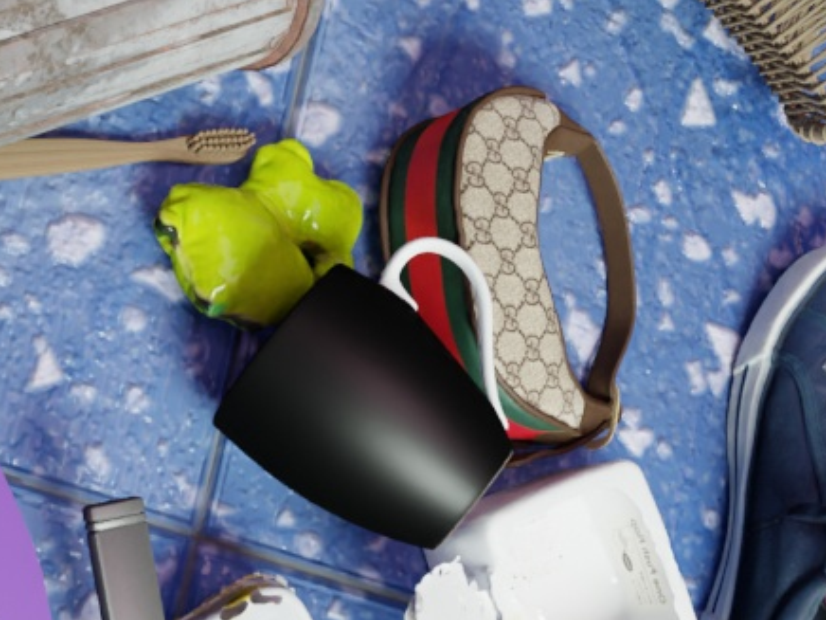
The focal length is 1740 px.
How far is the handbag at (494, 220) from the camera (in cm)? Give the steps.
Opposite edges: (441, 113), (605, 443)
True size ≈ 16.5 cm
Apparent size = √((605 - 441)² + (443 - 113)²) = 369 px
Depth = focal length × true size / apparent size = 1740 × 16.5 / 369 = 77.8 cm
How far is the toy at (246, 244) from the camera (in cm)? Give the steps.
Opposite edges: (176, 280), (357, 194)
True size ≈ 8.3 cm
Apparent size = √((357 - 176)² + (280 - 194)²) = 200 px
Depth = focal length × true size / apparent size = 1740 × 8.3 / 200 = 72.2 cm
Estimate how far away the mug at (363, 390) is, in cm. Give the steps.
Opposite edges: (270, 332), (477, 502)
True size ≈ 10.6 cm
Apparent size = √((477 - 270)² + (502 - 332)²) = 268 px
Depth = focal length × true size / apparent size = 1740 × 10.6 / 268 = 68.8 cm
